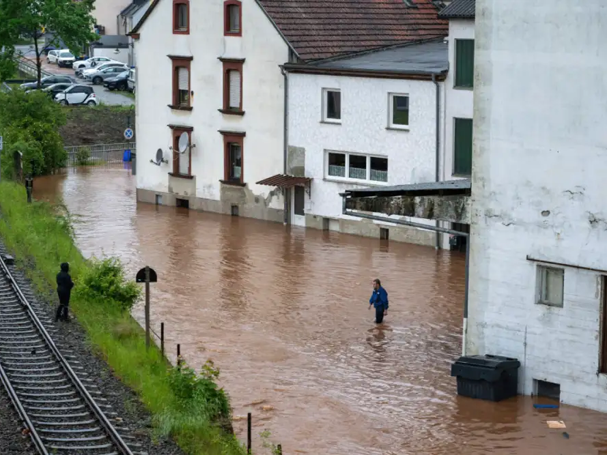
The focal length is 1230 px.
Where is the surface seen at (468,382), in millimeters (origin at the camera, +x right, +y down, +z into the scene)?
(2961, 2789, 22114)

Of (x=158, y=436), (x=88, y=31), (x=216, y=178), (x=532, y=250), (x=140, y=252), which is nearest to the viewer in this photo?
(x=158, y=436)

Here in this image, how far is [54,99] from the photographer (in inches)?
2702

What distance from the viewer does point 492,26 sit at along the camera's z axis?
22048 millimetres

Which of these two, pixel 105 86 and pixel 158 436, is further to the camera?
pixel 105 86

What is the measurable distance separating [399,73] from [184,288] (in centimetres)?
1057

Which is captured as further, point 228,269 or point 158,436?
point 228,269

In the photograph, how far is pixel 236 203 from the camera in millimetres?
43774

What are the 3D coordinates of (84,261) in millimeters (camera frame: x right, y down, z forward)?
(-5740, 894, 32273)

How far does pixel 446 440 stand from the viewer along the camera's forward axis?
20.1 m

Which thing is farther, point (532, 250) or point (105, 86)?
point (105, 86)

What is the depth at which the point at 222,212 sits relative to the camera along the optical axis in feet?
145

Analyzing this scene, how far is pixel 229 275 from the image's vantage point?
1332 inches

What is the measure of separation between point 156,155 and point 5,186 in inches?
240

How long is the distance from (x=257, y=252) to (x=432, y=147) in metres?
6.23

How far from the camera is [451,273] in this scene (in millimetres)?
34089

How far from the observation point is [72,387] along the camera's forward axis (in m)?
20.9

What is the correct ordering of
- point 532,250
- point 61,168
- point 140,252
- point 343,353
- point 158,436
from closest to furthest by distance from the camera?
1. point 158,436
2. point 532,250
3. point 343,353
4. point 140,252
5. point 61,168

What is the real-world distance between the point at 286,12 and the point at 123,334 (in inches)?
795

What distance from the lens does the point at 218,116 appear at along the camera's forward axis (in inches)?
1720

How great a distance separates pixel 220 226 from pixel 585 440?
23.7 metres

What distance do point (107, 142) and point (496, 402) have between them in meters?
43.4

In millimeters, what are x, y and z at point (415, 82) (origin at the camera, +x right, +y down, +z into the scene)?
(3427, -4452, 37626)
